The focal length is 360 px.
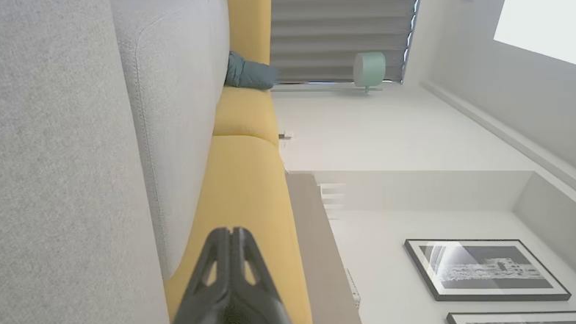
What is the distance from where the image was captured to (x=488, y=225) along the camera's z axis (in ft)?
7.40

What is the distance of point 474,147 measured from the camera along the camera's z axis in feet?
8.62

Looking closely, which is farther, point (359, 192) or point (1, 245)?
point (359, 192)

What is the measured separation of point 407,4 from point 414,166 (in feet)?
7.14

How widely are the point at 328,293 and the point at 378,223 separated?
1.01 m

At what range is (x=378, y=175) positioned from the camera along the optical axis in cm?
222.6

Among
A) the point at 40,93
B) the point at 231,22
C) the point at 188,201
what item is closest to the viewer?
the point at 40,93

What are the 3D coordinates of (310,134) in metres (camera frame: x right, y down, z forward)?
(0.150, -0.189, 2.671)

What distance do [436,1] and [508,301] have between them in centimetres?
301.9

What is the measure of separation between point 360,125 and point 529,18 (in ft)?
4.14

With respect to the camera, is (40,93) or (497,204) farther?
(497,204)

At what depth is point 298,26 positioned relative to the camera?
12.298 feet

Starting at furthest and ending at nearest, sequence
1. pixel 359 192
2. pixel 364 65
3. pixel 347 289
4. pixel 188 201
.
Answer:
1. pixel 364 65
2. pixel 359 192
3. pixel 347 289
4. pixel 188 201

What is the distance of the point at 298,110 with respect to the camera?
124.21 inches

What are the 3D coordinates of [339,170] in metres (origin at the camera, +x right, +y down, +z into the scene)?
(0.295, 0.052, 2.190)

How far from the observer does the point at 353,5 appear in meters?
3.74

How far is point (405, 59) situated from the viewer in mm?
4007

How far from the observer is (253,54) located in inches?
110.22

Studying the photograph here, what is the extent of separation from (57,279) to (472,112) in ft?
11.21

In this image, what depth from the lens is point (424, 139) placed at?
106.96 inches

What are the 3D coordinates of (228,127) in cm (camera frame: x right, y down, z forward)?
(-30.1, -17.5, 183.0)

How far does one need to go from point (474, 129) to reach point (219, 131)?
204.1cm
